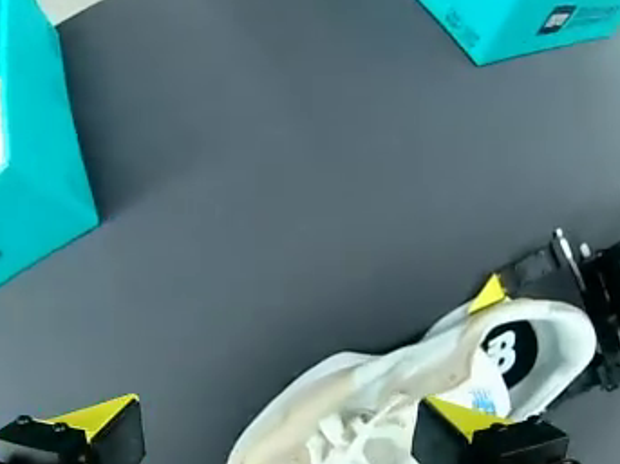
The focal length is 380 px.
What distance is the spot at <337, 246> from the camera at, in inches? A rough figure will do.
around 13 in

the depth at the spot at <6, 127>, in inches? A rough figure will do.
around 7 in

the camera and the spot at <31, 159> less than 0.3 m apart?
yes

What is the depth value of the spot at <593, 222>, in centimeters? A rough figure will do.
around 34 cm

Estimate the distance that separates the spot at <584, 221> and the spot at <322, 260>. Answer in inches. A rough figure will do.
around 12 in

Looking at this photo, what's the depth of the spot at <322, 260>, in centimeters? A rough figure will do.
around 32 cm

